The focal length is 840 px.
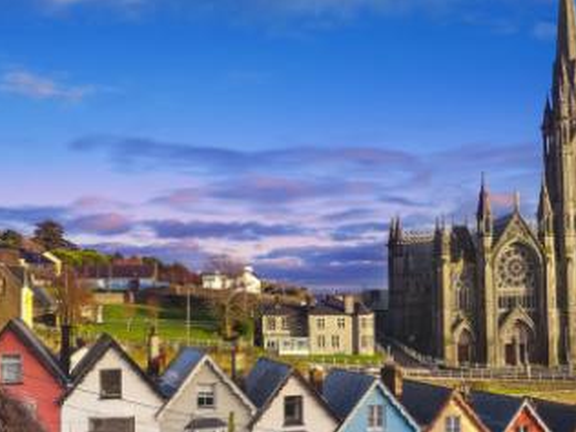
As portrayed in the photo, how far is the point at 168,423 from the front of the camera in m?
34.6

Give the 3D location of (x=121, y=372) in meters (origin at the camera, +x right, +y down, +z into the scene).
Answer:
(-6.72, 6.36, 34.26)

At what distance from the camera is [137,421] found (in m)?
34.3

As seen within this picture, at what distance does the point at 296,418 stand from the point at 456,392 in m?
7.31

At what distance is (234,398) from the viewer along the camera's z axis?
35241 mm

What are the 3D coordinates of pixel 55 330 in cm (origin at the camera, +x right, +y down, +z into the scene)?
(-1975, 984, 7269)

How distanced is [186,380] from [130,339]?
145 feet

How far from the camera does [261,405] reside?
3588cm

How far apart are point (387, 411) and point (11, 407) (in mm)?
18440

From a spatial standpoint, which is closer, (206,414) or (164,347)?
(206,414)

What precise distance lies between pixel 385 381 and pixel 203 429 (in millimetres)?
9445

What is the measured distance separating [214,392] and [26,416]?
14933 mm

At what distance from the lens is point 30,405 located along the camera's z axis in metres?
32.4

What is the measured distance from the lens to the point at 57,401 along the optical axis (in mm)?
34219

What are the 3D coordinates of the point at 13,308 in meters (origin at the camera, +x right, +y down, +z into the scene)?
(-22.45, 7.68, 70.23)

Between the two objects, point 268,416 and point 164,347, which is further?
point 164,347

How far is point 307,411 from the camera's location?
35.7 m

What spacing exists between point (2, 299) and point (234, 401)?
41.3m

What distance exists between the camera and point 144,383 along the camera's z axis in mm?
34445

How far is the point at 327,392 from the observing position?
39920 millimetres

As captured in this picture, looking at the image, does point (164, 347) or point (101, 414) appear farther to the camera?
point (164, 347)
